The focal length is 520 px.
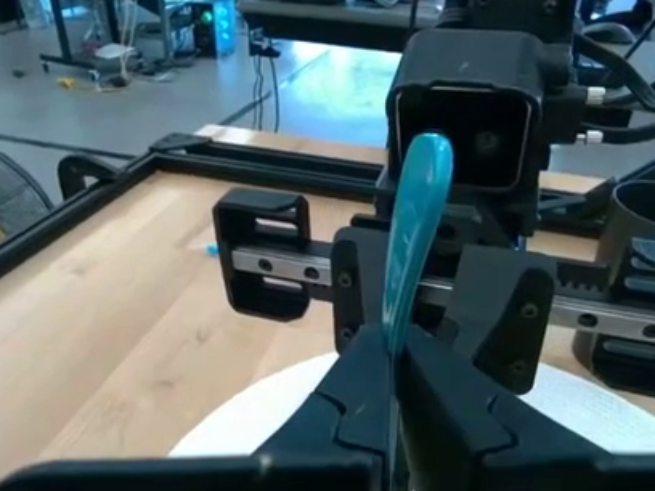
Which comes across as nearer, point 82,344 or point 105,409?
point 105,409

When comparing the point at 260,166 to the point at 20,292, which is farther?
the point at 260,166

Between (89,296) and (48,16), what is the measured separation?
5.462m

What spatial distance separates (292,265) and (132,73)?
4.686 meters

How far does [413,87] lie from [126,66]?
4.711 meters

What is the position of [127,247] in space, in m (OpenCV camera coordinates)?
(-0.190, 0.002, 0.498)

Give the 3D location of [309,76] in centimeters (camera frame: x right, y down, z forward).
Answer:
(-14.3, -133.6, 412.6)

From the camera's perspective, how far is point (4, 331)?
0.393 metres

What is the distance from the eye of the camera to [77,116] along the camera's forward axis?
11.260ft

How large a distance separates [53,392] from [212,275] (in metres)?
0.162

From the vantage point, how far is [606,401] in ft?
1.121

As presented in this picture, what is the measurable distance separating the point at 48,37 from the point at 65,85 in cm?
128.4

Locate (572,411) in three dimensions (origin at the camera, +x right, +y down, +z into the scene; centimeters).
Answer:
(16.1, 10.9, 33.5)

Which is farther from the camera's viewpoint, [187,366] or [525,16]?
[187,366]

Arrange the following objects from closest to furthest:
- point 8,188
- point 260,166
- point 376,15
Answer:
point 260,166 < point 376,15 < point 8,188

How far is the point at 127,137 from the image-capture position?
3150 mm

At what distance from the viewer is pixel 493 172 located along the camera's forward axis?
0.624 feet

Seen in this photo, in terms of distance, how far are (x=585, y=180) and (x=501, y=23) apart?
0.504 meters

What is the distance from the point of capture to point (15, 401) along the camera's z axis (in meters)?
0.336

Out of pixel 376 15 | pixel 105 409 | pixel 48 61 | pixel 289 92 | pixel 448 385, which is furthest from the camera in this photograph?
pixel 48 61

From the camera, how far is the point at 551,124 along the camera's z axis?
0.622 ft

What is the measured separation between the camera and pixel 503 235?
0.191 meters

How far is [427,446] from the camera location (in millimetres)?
78
